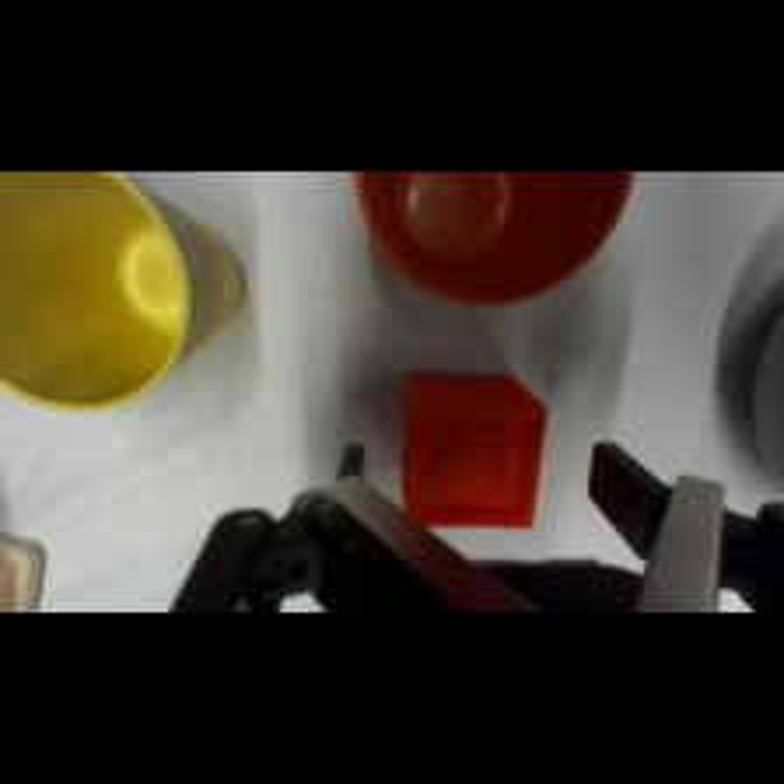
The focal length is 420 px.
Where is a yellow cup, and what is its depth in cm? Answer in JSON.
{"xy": [96, 288], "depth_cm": 18.6}
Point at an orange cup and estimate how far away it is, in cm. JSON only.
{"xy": [491, 225], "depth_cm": 19.5}
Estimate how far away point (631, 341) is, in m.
0.21
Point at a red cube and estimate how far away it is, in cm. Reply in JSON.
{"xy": [474, 449], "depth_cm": 17.7}
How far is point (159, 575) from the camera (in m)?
0.25
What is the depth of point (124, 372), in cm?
16.9
